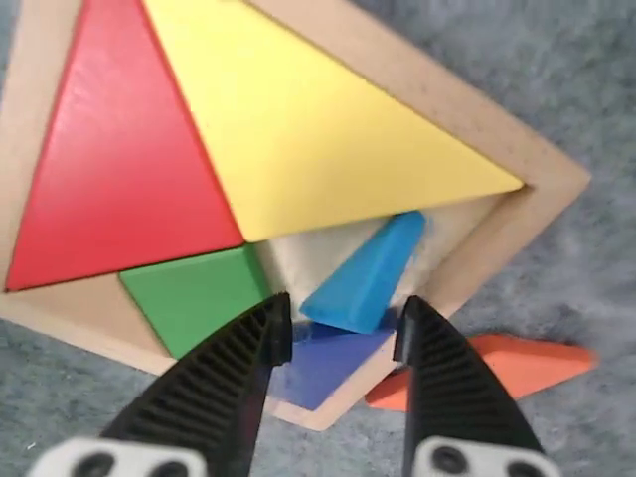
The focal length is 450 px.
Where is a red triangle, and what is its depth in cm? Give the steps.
Pixel: (126, 194)
Endpoints: (76, 27), (126, 268)
Apparent size = √((126 − 76)² + (268 − 27)²) = 246 px
Physical size ≈ 5.7 cm
Depth = focal length × physical size / apparent size = 450 × 5.7 / 246 = 10.4 cm
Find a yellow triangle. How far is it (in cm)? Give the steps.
Pixel: (312, 148)
Endpoints: (242, 233), (348, 70)
Apparent size = √((348 − 242)² + (233 − 70)²) = 194 px
Physical size ≈ 4.6 cm
Depth = focal length × physical size / apparent size = 450 × 4.6 / 194 = 10.7 cm
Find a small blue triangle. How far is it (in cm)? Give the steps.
Pixel: (352, 298)
Endpoints: (329, 325), (422, 233)
Apparent size = √((422 − 329)² + (325 − 233)²) = 131 px
Physical size ≈ 3.4 cm
Depth = focal length × physical size / apparent size = 450 × 3.4 / 131 = 11.7 cm
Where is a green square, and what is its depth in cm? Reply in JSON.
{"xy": [189, 297], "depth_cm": 12.2}
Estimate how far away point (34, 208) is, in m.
0.109
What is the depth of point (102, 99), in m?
0.095
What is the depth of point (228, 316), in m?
0.126
